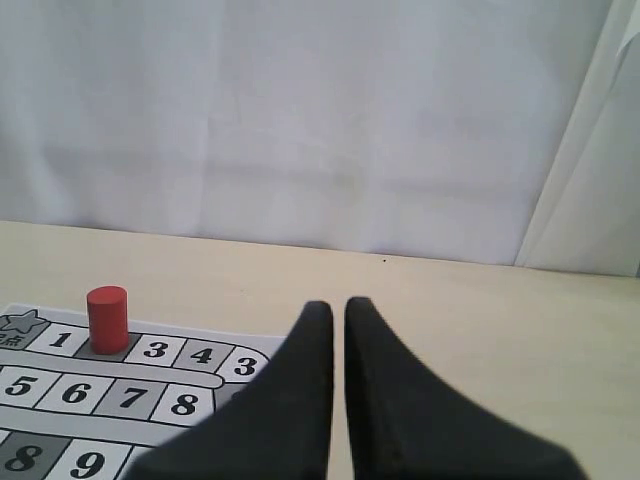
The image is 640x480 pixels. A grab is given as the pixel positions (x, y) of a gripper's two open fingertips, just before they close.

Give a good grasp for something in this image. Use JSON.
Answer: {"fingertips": [[75, 327], [139, 318]]}

